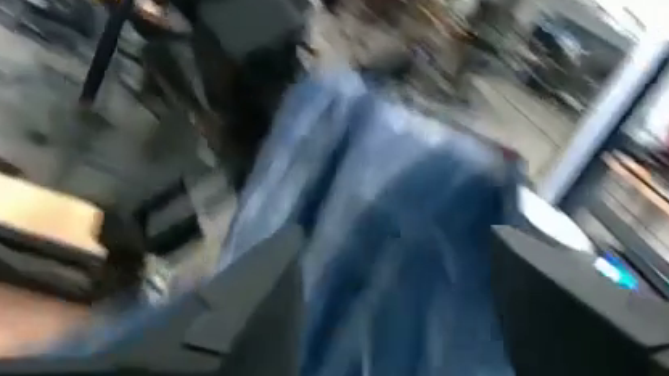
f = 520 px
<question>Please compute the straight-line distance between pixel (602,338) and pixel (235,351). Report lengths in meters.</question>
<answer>roughly 0.05 m</answer>
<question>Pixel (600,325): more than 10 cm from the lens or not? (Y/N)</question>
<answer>N</answer>
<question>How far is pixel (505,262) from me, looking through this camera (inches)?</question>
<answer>roughly 4 in</answer>
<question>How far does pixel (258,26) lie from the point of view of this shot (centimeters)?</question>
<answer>roughly 25 cm</answer>
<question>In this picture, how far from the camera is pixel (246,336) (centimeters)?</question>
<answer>roughly 7 cm</answer>
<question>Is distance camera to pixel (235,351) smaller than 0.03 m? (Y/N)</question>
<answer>N</answer>
